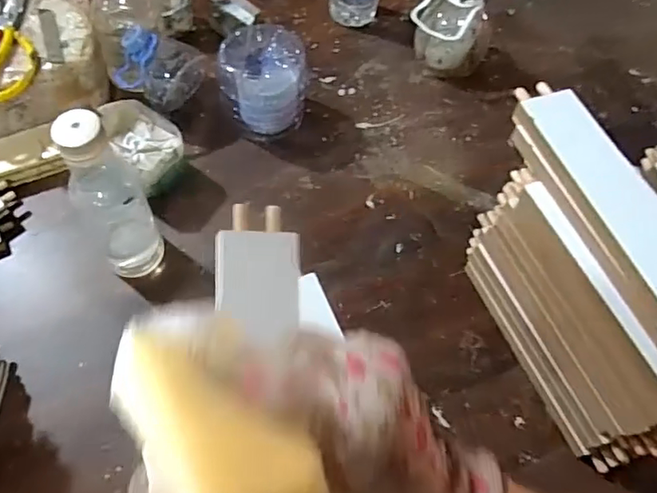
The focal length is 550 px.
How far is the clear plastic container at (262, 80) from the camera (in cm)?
66.3
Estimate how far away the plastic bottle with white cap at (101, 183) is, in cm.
50.6
